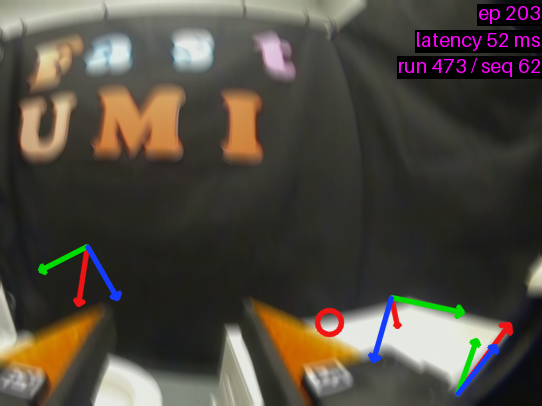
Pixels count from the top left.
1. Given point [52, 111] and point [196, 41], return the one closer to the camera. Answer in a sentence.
Point [52, 111] is closer to the camera.
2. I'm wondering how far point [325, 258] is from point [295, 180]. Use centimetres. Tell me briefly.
Looks like 40.5cm.
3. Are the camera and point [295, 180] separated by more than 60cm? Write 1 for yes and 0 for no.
1
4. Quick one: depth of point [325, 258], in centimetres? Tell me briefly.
Maybe 118.2cm.
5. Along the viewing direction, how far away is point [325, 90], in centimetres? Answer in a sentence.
The depth is 125.3cm.
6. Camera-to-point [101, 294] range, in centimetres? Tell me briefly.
Roughly 100.1cm.
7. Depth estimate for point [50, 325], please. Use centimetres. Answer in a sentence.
It's roughly 94.2cm from the lens.
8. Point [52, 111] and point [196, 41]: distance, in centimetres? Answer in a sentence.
They're about 82.9cm apart.
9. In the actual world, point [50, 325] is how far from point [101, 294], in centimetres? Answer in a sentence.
They're about 45.5cm apart.
